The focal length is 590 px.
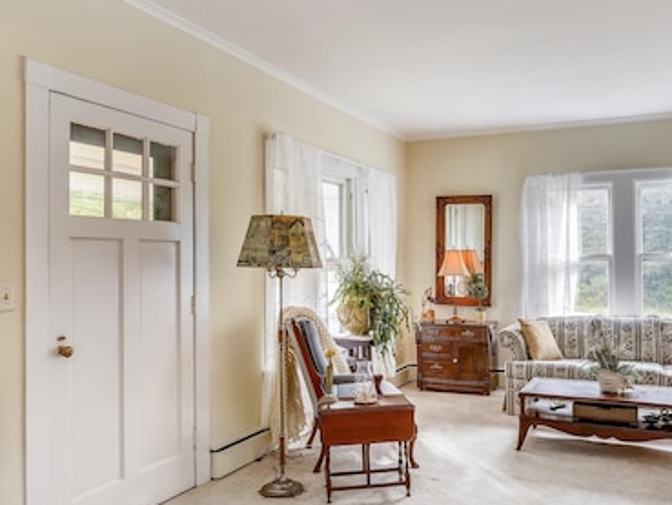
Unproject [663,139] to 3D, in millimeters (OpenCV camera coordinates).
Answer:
(3111, -1068, 5459)

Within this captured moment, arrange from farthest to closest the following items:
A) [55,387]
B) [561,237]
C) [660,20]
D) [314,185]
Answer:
[561,237] > [314,185] > [660,20] > [55,387]

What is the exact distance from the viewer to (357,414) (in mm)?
3228

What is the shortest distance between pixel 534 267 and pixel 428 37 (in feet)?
9.78

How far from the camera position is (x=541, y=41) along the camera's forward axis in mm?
3761

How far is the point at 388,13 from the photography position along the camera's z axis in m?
3.41

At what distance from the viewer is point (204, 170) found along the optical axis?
12.0 feet

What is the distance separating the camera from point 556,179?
230 inches

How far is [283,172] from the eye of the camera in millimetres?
4285

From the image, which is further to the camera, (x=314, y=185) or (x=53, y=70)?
(x=314, y=185)

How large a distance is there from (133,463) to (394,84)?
3276 millimetres

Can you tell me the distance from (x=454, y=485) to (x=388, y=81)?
2.99 meters

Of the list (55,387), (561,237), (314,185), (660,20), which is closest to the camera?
(55,387)

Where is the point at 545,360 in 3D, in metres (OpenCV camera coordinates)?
(1.88, 0.96, 5.10)

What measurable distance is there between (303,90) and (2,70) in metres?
2.41

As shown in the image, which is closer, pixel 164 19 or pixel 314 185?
pixel 164 19

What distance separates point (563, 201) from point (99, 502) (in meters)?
4.80

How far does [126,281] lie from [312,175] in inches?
73.4

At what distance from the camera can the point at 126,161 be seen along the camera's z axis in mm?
3217

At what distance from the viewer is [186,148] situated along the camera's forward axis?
11.7 ft

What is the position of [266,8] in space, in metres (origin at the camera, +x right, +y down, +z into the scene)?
(-0.36, -1.32, 3.41)

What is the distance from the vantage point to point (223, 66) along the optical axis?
3918 millimetres

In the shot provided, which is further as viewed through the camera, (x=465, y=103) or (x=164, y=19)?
(x=465, y=103)
